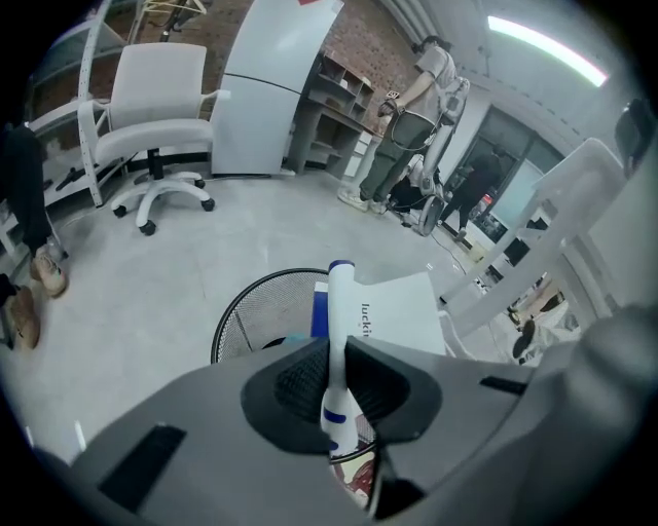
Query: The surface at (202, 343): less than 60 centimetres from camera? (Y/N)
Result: Y
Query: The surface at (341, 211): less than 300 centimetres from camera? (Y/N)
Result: Y
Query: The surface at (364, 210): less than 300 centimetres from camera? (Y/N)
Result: Y
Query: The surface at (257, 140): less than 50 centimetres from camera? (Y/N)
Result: N
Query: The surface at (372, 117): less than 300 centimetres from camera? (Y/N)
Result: Y
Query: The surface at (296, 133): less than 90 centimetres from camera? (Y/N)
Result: N
